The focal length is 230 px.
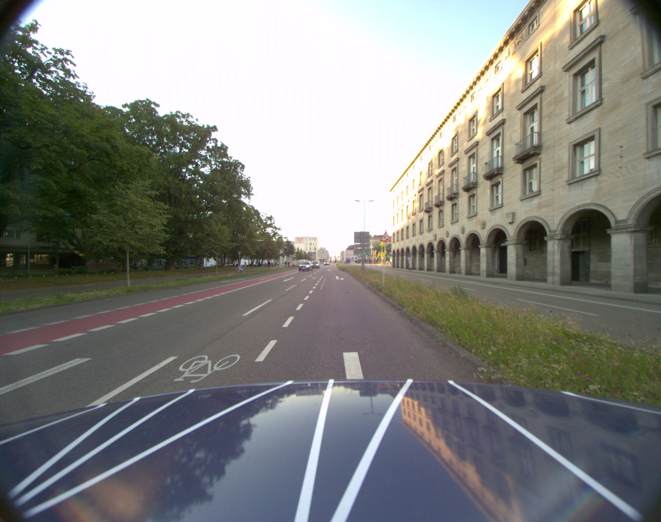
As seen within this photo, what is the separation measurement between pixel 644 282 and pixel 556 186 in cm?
718

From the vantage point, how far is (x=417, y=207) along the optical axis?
4134 cm

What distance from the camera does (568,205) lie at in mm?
14490

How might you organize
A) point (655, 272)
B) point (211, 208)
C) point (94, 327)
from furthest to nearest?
point (211, 208), point (655, 272), point (94, 327)

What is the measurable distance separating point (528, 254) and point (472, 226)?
5441mm

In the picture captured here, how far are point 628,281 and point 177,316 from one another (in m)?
20.2

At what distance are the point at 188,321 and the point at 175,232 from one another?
2610 centimetres

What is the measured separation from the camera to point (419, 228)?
132 feet

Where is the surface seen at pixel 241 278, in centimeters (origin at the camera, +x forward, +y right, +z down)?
(2577, -1004, 161)

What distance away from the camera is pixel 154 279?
21414 millimetres

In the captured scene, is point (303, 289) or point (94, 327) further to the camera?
point (303, 289)

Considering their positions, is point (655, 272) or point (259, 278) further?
point (259, 278)

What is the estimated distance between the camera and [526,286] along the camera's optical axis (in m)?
15.9

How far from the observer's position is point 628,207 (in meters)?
11.5

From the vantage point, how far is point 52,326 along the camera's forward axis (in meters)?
6.73

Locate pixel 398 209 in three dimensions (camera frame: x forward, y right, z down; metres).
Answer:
(53.09, 15.30, -12.32)

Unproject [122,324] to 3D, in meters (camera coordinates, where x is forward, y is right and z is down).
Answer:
(6.69, -6.02, 1.74)

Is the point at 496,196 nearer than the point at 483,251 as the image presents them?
Yes

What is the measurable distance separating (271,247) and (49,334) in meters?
36.7

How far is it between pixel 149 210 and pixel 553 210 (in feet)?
85.9

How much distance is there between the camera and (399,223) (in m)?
52.8

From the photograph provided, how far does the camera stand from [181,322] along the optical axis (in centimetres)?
675

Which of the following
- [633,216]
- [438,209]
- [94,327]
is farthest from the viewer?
[438,209]
